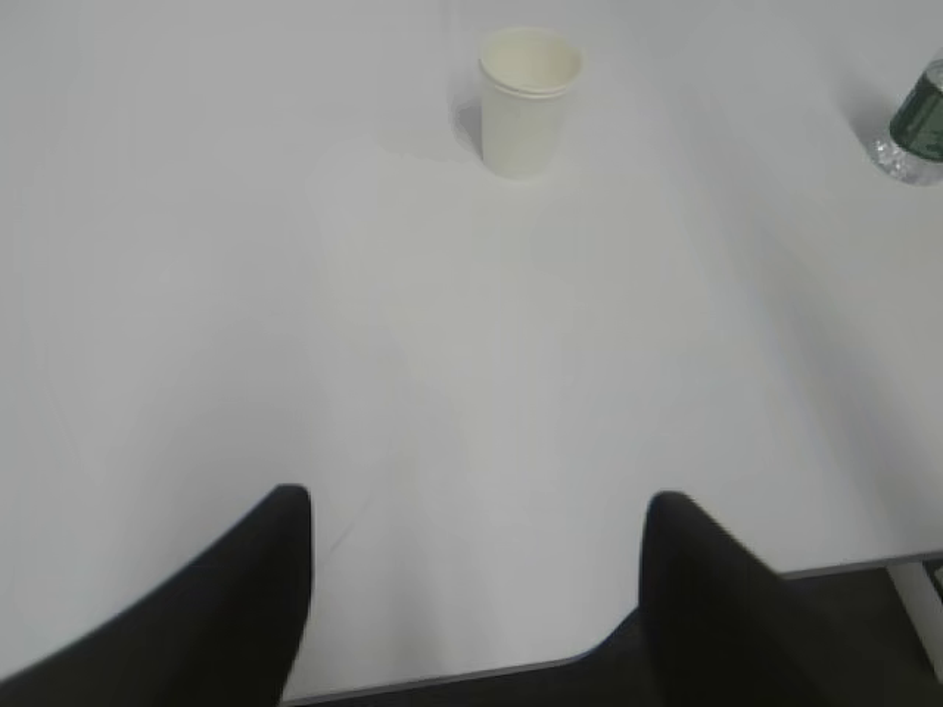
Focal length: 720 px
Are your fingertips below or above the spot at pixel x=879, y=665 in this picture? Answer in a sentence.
The fingertips appear above the spot at pixel x=879, y=665 in the picture.
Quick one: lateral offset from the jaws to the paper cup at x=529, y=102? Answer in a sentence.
To be in line with the paper cup at x=529, y=102, the fingertips should slide 3.3 centimeters right.
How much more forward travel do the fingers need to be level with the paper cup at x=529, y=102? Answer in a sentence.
Moving straight along its axis, the tool tip reaches the level of the paper cup at x=529, y=102 after 39.7 centimeters.
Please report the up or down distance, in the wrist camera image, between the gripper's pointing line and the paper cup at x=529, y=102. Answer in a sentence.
Measured in the wrist cam image, the paper cup at x=529, y=102's vertical distance from the end effector's aim line is 4.1 centimeters up.
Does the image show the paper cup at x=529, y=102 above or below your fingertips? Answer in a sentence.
In the image, the paper cup at x=529, y=102 is above the fingertips.
